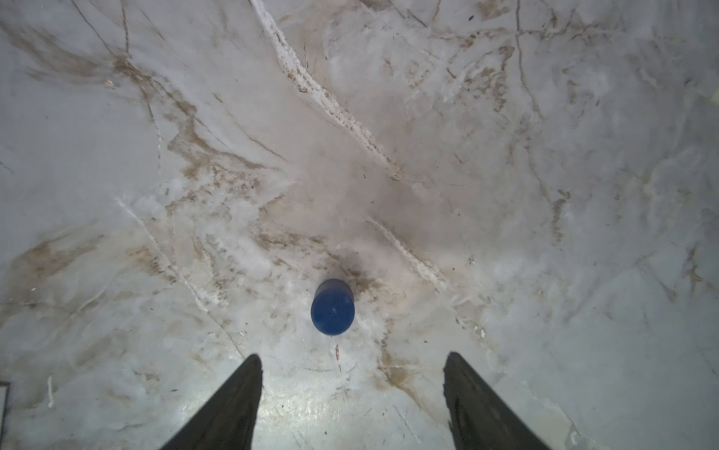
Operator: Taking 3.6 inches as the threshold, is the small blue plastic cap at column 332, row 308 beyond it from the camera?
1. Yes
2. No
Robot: 1
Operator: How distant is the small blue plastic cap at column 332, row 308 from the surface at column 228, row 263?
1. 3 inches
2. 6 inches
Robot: 1
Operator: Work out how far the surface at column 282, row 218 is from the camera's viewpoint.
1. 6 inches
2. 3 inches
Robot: 1
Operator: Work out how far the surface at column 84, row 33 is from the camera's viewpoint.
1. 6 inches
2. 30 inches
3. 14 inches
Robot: 1
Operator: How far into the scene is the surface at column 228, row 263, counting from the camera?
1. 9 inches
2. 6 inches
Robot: 2
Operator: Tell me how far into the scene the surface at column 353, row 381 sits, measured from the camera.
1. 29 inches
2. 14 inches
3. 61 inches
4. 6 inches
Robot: 4
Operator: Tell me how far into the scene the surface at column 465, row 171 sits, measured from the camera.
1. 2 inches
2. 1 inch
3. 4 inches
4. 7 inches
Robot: 4
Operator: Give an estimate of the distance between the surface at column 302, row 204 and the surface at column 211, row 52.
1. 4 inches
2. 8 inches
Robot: 1
